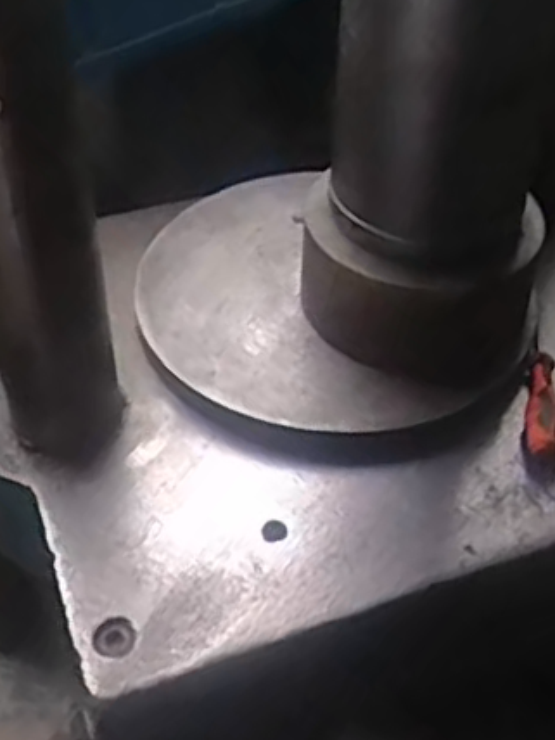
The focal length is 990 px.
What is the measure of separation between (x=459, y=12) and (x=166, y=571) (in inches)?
12.62

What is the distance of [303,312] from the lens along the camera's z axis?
2.098 ft

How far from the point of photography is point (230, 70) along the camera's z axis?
79.7cm

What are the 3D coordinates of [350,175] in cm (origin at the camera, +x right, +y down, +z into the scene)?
(4.2, -11.2, 56.3)

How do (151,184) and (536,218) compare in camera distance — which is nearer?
(536,218)

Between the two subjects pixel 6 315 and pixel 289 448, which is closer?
pixel 6 315

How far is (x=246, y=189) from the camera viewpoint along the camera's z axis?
76.0 centimetres

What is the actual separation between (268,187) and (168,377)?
22.0cm

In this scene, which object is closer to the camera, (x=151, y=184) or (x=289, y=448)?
(x=289, y=448)

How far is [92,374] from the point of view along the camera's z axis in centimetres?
56.9

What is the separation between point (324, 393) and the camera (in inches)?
23.54

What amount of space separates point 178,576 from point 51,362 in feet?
0.448

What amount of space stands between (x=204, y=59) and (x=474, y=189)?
344mm

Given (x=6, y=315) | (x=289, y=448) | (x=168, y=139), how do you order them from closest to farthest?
(x=6, y=315), (x=289, y=448), (x=168, y=139)

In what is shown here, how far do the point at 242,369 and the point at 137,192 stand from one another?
18.52 inches

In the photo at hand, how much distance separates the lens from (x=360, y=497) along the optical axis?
568 millimetres

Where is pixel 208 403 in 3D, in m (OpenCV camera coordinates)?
(-0.041, 0.020, 0.595)

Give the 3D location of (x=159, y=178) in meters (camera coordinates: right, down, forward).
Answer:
(-0.116, -0.190, 0.983)

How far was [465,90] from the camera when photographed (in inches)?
20.45

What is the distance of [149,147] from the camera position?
0.962m

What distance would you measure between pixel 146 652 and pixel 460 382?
239 millimetres

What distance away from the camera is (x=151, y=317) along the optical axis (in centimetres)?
64.8

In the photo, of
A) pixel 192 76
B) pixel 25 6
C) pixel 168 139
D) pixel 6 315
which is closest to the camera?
pixel 25 6
